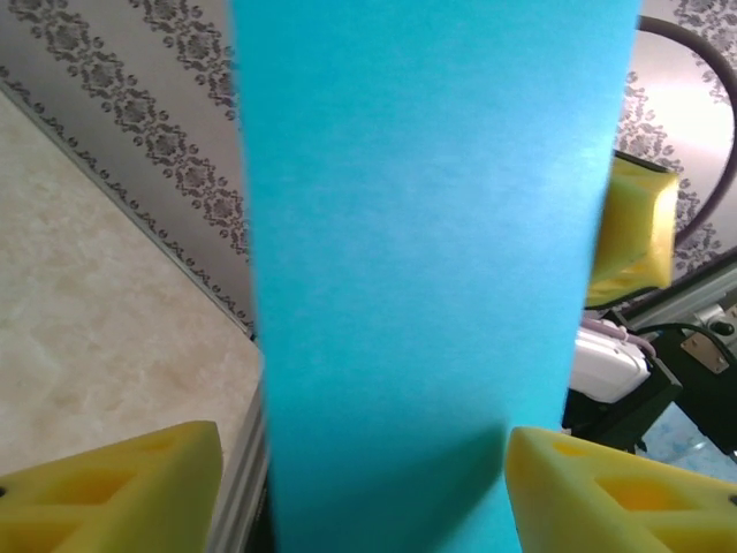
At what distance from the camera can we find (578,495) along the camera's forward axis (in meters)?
0.064

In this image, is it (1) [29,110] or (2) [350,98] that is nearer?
(2) [350,98]

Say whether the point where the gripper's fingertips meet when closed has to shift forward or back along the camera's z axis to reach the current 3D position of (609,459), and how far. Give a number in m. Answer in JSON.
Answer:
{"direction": "back", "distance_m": 0.020}

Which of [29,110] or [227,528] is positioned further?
[29,110]

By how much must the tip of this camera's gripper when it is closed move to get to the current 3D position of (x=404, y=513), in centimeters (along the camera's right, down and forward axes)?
(0.9, 1.7, 0.6)

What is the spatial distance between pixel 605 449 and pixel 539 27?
0.239ft

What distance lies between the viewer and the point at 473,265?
0.284 feet

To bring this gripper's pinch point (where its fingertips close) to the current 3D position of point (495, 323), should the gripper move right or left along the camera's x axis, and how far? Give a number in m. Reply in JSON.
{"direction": "right", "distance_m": 0.026}

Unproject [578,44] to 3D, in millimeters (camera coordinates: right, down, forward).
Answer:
(38, -41, 77)

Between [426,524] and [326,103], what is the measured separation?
9.1 centimetres

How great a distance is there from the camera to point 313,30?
0.211 feet

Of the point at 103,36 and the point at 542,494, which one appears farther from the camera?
the point at 103,36

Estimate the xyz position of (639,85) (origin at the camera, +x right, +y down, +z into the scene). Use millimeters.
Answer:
(382, -266, 613)

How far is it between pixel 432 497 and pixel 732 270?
33.32 inches

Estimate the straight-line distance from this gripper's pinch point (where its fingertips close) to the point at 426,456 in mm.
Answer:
14

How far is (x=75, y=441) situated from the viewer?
1.235 feet

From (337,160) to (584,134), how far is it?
0.049 metres

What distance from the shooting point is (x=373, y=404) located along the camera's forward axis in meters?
0.089

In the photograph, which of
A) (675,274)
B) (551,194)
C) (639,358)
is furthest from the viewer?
(675,274)

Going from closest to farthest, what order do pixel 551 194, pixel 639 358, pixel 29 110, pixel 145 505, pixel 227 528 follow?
pixel 145 505, pixel 551 194, pixel 639 358, pixel 227 528, pixel 29 110

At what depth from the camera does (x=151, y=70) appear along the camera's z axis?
603 mm

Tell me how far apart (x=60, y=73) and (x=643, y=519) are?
771 mm

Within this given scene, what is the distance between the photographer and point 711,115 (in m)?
0.624

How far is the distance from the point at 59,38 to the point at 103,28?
0.204 feet

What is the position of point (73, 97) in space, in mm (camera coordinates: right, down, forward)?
(-398, -253, 619)

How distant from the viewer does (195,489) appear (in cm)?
7.9

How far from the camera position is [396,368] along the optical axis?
8.7 cm
